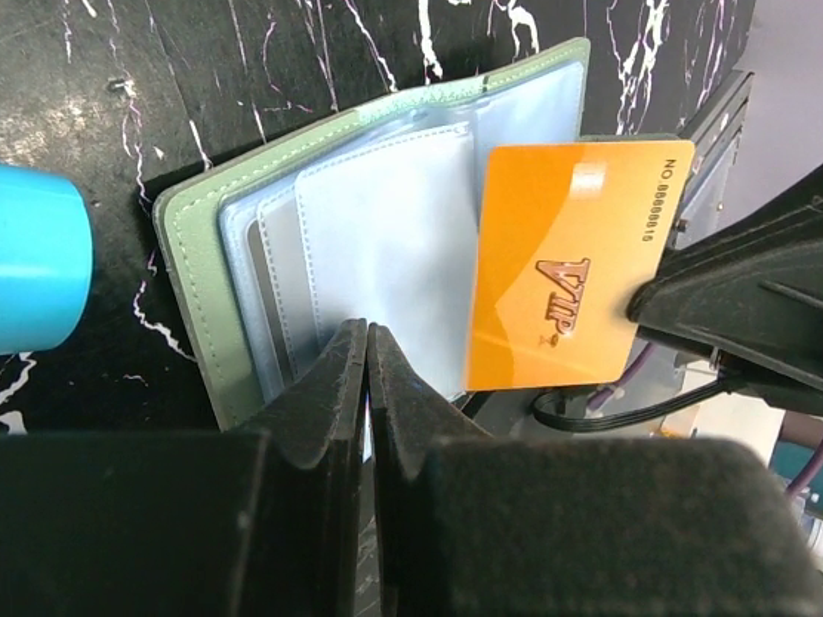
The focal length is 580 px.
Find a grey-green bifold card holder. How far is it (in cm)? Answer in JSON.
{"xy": [240, 228], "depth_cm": 11.5}
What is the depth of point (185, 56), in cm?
10.5
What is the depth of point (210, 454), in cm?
3.3
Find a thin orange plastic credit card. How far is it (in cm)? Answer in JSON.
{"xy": [576, 213], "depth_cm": 15.5}
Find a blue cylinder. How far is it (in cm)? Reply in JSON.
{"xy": [0, 233], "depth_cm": 6.6}
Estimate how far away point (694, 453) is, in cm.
3.3
